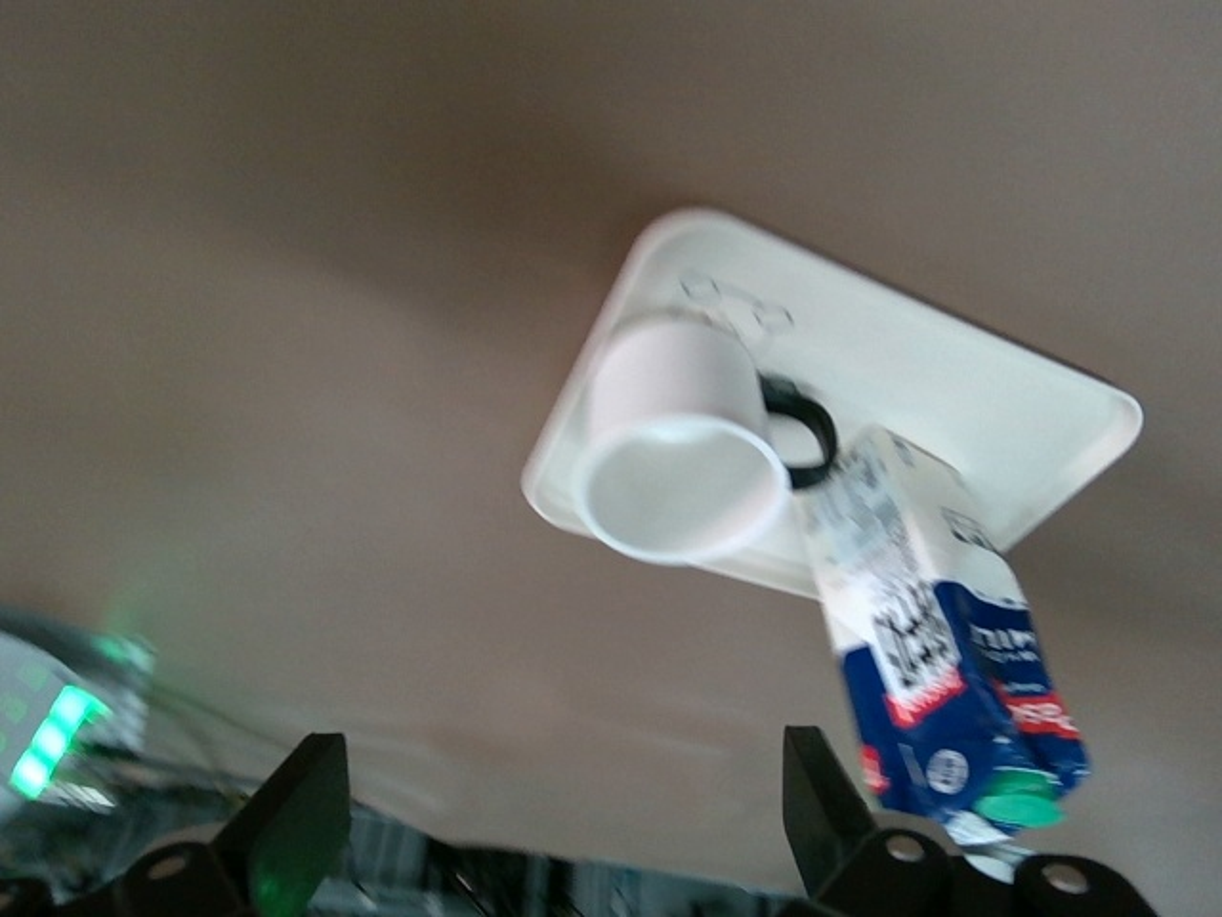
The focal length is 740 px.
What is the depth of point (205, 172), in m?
0.317
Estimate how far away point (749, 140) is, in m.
0.310
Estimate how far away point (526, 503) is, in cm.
45.9
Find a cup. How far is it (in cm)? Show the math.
Position in the image: (680, 476)
Edges: (593, 377), (772, 523)
Apparent size = sqrt((772 - 593)^2 + (523 - 377)^2) = 231 px
True size ≈ 11.4 cm
Depth = focal length * true size / apparent size = 740 * 11.4 / 231 = 36.5 cm
